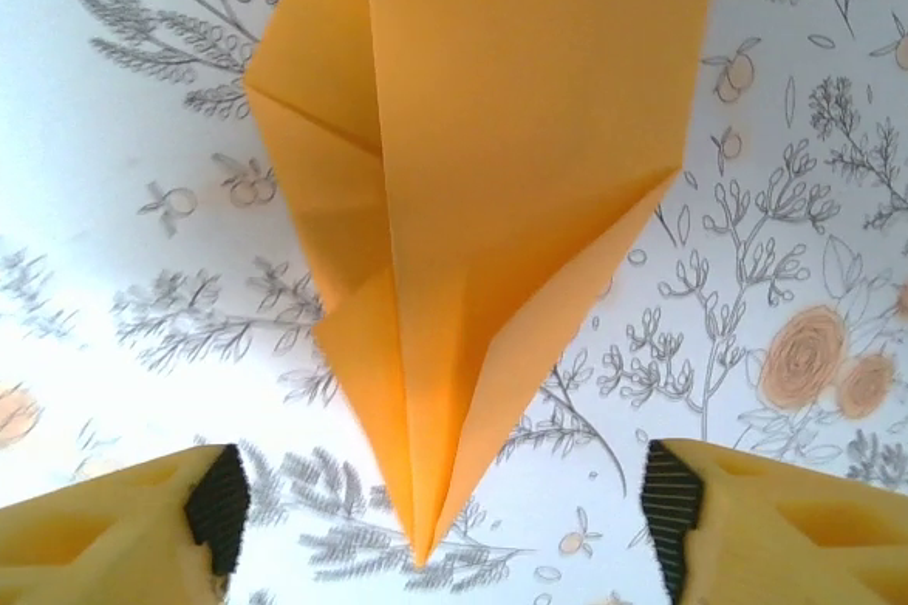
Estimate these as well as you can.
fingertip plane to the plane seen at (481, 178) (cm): 4.7
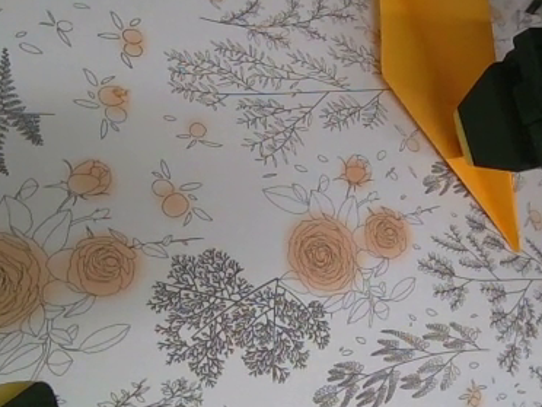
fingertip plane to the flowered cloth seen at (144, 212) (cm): 15.9
